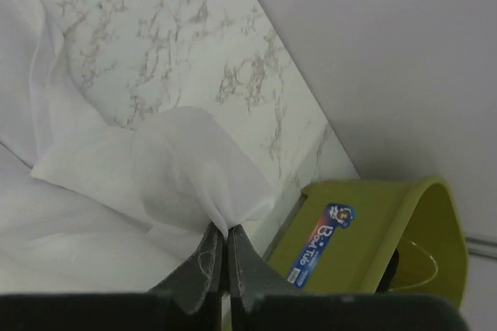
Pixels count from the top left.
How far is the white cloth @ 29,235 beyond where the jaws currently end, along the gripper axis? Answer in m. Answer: Looks like 0.037 metres.
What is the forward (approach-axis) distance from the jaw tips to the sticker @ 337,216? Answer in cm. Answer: 15.6 centimetres along the approach axis.
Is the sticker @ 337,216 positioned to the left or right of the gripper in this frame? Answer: The answer is right.
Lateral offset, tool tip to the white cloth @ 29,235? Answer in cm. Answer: 12.9 centimetres left, approximately.
